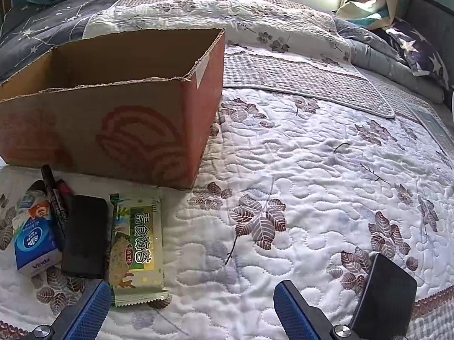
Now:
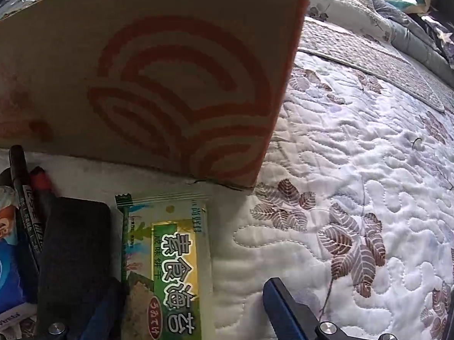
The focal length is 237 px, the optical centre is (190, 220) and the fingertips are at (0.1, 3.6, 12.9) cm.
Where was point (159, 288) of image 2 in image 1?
[132, 239]
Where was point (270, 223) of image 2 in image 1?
[198, 207]
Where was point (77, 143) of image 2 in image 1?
[87, 164]
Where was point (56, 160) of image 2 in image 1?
[72, 175]
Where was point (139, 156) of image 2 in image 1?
[126, 173]
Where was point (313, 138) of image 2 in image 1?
[238, 155]
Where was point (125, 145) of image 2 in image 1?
[117, 167]
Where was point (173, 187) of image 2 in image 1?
[143, 190]
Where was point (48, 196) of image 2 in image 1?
[69, 196]
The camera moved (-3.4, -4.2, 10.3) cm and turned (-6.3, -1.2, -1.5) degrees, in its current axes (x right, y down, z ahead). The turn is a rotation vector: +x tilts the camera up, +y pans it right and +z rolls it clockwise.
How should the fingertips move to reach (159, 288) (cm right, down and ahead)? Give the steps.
Same point in image 1: (132, 239)
Lens distortion: small
Without the rotation = (132, 239) rotated by (6.3, 1.2, 1.5) degrees = (137, 211)
Disparity in y = 211 - 288 = -77 px
Pixels from centre = 211 - 220 = -9 px
Depth = (focal length * move down - pixels from centre * move ahead) / disparity = (237 * (-4.2) - (-9) * 10.3) / (-77) = (-995.4 - (-92.7)) / (-77) = -902.7 / (-77) = 11.7 cm
Right of the camera: about -1.6 cm
Down from the camera: about 3.5 cm
From the fingertips = (right, down, depth) - fingertips = (-1.6, 3.5, 11.7) - (0.1, 3.6, 12.9) = (-1.7, -0.1, -1.2) cm
Between the fingers? yes
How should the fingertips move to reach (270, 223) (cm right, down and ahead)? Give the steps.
Same point in image 1: (198, 207)
Lens distortion: small
Without the rotation = (198, 207) rotated by (6.3, 1.2, 1.5) degrees = (204, 181)
Disparity in x = 204 - 270 = -66 px
Pixels from centre = 204 - 190 = 14 px
Depth = (focal length * move right - pixels from centre * move ahead) / disparity = (237 * (-3.4) - 14 * 10.3) / (-66) = (-805.8 - 144.2) / (-66) = -950 / (-66) = 14.4 cm
Right of the camera: about 5.1 cm
Down from the camera: about 0.2 cm
From the fingertips = (right, down, depth) - fingertips = (5.1, 0.2, 14.4) - (0.1, 3.6, 12.9) = (5.0, -3.4, 1.5) cm
Between the fingers? no
